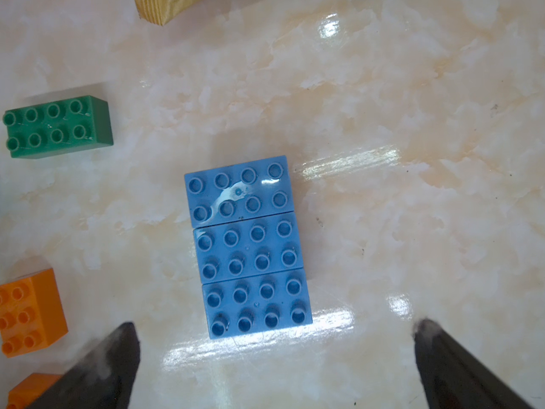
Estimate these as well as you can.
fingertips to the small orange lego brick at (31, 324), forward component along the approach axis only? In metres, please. 0.073 m forward.
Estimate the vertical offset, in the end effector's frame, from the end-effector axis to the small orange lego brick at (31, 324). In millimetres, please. Move 87 mm down.
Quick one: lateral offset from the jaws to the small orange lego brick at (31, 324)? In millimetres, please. Best guess: 170 mm to the left.
